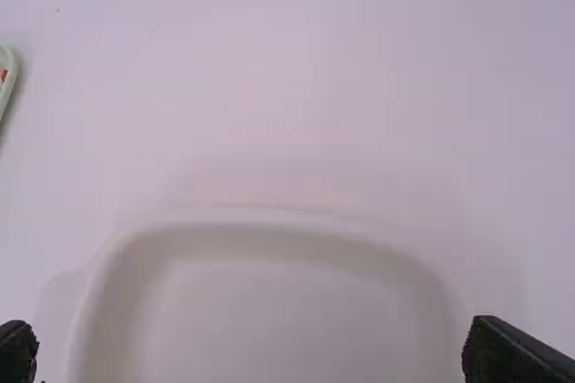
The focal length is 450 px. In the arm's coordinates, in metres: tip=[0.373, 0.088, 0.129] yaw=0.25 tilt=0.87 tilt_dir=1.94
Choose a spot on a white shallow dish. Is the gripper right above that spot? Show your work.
White shallow dish: pixel (342, 360)
Going straight down, the gripper lands at: (300, 362)
Offset right in the picture ≈ 0.022 m
Offset up in the picture ≈ 0.001 m
Picture right, in the arm's axes = (cos(yaw), sin(yaw)) = (cos(0.25), sin(0.25)) = (0.969, 0.247)
Picture up, in the arm's axes = (-sin(yaw), cos(yaw)) = (-0.247, 0.969)
Move = offset right × picture right + offset up × picture up = 0.022 × (0.969, 0.247) + 0.001 × (-0.247, 0.969) = (0.021, 0.006) m
Goal = tip + move = (0.373, 0.088) + (0.021, 0.006) = (0.394, 0.094) m
Distance to move = √(0.021² + 0.006²) = 0.022 m
Lined up (within 0.02 m)? 0.022 ≥ 0.02, so no
